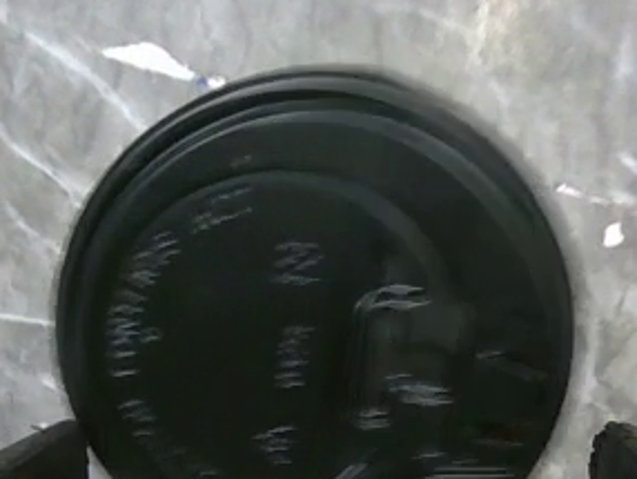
Input: How far away from the viewer does the lid @ (317,326) sit in m? Round it. Digits only.
Output: 0.14
Input: So how far away from us is the spot at pixel (346,250) in this picture in m? Round it. Digits only.
Output: 0.14
Input: In this picture, how far from the camera is the spot at pixel (393,197) in m? Round it. Digits only.
Output: 0.14
Input: Do you think the spot at pixel (522,110) or the spot at pixel (330,308) is closer to the camera?
Output: spot at pixel (330,308)
Input: Between the spot at pixel (535,288) and the spot at pixel (76,174), which is nearer the lens?
Output: spot at pixel (535,288)
Input: Along the viewing direction, how far away is the spot at pixel (428,366) in m? Round it. Digits only.
Output: 0.14
